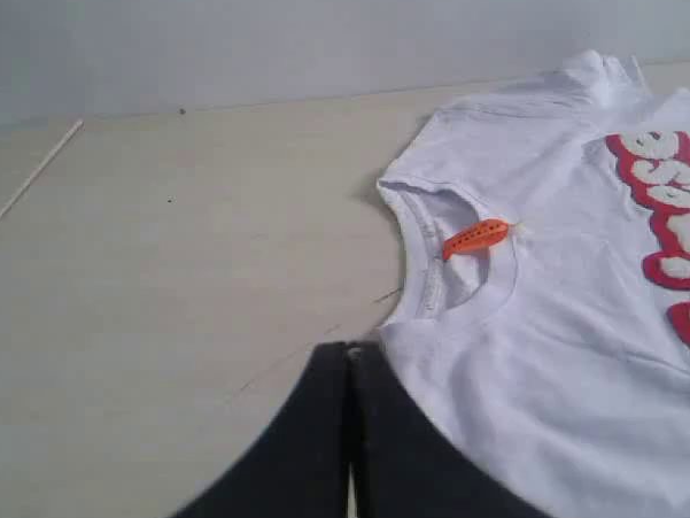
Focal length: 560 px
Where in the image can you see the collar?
457,271
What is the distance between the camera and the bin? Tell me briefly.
I can't see the bin here.
